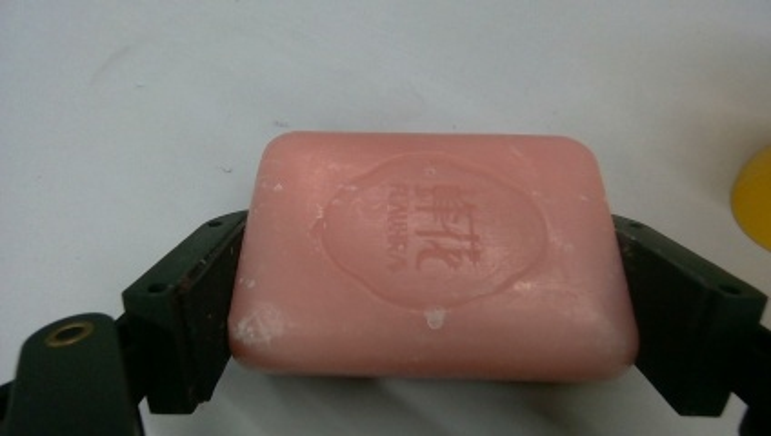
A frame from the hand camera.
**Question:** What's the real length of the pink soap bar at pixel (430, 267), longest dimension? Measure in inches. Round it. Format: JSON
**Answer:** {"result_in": 3}

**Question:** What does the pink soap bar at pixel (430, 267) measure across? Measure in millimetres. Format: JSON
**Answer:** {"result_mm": 47}

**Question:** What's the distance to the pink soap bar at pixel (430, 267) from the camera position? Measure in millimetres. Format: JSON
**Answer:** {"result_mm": 70}

